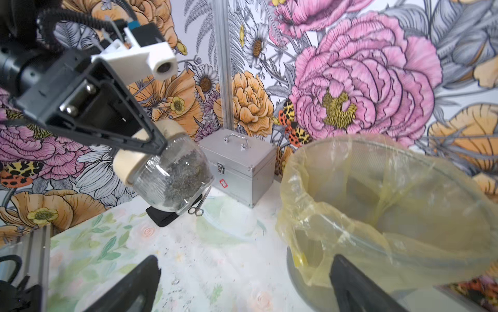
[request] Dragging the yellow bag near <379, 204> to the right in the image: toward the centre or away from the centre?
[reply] away from the centre
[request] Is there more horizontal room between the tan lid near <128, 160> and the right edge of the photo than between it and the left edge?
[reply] yes
